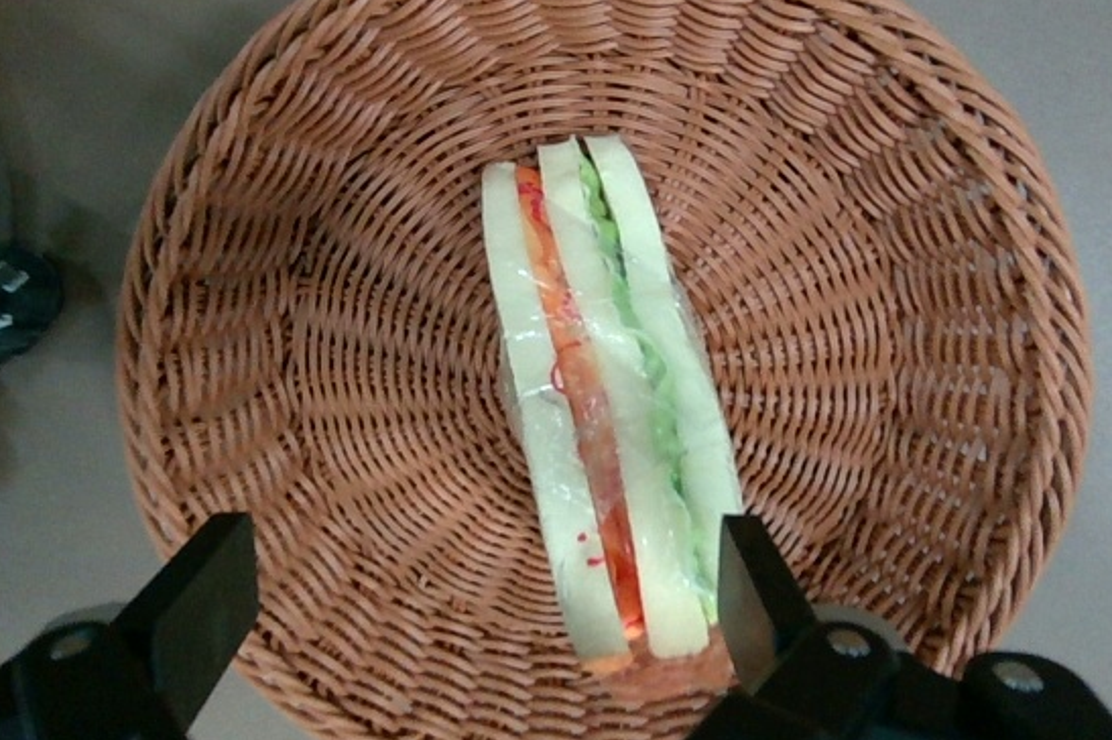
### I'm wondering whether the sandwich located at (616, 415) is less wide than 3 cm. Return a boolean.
False

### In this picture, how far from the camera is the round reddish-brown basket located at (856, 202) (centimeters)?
26.4 cm

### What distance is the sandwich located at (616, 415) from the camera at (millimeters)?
193 mm

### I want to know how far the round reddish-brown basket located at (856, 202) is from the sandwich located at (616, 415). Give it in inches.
5.0 in

